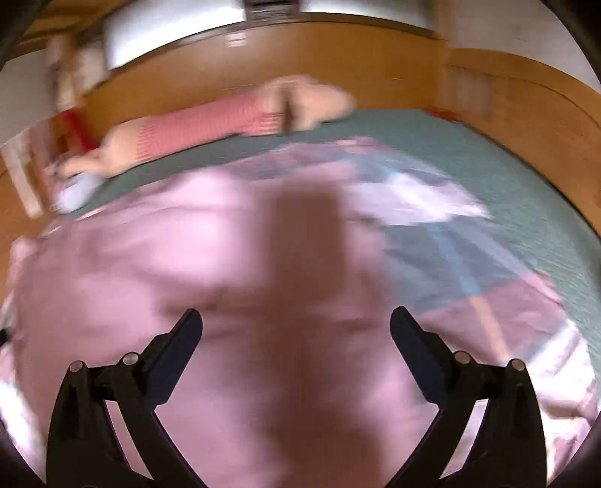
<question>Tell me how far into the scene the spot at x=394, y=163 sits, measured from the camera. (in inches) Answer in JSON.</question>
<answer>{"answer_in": 20}</answer>
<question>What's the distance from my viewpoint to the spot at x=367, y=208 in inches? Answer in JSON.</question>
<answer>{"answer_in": 15}</answer>
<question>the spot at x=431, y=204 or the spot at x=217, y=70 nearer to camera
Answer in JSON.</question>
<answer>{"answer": "spot at x=431, y=204"}</answer>
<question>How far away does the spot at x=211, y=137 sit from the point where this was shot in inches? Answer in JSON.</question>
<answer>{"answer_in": 29}</answer>
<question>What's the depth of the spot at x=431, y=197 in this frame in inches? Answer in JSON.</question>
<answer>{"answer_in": 16}</answer>
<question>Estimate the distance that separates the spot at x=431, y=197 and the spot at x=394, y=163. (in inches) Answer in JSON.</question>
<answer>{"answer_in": 6}</answer>
